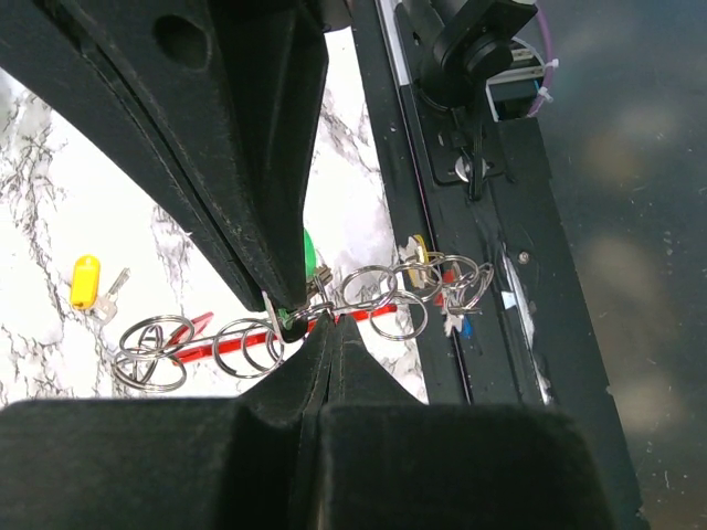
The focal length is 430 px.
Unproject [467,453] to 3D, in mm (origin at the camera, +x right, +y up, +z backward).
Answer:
(8, -13, -31)

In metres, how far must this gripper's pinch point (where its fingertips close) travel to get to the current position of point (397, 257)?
0.255

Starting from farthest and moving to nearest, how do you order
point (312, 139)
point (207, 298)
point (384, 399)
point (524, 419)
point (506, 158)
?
point (506, 158) > point (207, 298) > point (312, 139) > point (384, 399) > point (524, 419)

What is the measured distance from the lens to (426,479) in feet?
0.100

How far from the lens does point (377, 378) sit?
0.297 feet

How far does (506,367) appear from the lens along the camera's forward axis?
0.383 metres

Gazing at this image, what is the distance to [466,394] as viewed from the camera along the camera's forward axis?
38.1cm

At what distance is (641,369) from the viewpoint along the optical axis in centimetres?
38.6

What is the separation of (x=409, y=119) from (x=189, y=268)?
25.3 cm

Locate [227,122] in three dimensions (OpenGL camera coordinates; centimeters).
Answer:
(-2.5, 2.9, -8.3)

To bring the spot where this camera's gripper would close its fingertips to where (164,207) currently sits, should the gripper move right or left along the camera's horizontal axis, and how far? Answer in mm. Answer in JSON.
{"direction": "left", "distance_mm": 38}

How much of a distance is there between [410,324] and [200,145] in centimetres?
32.0

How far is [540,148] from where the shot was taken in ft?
1.382

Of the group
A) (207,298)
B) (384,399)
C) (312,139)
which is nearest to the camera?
(384,399)

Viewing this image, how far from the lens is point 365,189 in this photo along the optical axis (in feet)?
1.342

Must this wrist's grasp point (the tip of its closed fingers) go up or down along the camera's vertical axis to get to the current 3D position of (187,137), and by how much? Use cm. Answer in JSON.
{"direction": "up", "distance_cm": 4.5}

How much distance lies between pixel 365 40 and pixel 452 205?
196 millimetres

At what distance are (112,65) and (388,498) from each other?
8.3cm

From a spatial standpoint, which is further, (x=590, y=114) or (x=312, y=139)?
(x=590, y=114)

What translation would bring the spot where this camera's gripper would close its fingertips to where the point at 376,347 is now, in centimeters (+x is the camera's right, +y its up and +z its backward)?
(2.4, -4.9, -23.3)

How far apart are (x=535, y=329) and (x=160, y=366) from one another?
1.088ft

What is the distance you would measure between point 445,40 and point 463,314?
0.734 feet

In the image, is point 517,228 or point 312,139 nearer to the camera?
point 312,139

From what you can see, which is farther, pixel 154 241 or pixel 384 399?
pixel 154 241

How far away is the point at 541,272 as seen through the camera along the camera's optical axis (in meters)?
0.398

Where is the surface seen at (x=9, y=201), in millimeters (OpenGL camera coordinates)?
(-319, 63, -393)

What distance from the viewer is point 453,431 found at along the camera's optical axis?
33mm
